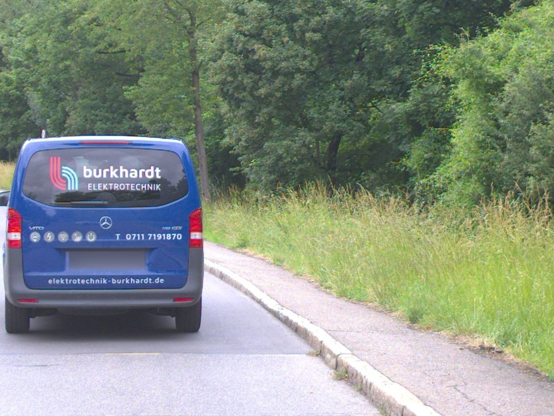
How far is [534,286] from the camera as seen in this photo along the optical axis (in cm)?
1669

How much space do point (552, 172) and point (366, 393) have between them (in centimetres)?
1075

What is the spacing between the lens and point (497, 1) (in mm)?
37394

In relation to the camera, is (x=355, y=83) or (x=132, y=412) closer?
(x=132, y=412)

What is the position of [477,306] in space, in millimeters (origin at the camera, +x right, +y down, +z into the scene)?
(1970, 960, 16370)

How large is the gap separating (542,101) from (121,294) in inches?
408

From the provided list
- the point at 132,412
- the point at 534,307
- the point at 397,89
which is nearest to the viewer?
the point at 132,412

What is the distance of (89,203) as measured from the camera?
14.4 metres

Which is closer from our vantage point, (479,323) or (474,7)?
(479,323)

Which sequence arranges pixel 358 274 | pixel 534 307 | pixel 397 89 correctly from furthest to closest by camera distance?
1. pixel 397 89
2. pixel 358 274
3. pixel 534 307

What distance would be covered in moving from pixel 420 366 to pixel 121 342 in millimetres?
3253

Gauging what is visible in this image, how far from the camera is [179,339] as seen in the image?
14951 millimetres

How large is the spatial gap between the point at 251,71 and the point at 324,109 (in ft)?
7.34

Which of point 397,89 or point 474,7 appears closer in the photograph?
point 474,7

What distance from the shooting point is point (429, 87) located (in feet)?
125

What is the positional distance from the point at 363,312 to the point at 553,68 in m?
7.19

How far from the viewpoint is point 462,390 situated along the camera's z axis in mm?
11241

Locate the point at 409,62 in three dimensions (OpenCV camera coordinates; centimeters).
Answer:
(316, -346, 3964)

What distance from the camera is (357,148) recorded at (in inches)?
1902

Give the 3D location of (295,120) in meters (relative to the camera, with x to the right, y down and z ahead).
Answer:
(0.51, -2.40, 45.67)

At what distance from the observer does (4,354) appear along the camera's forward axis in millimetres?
13813

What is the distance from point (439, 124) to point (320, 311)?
21922 mm

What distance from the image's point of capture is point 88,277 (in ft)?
47.2
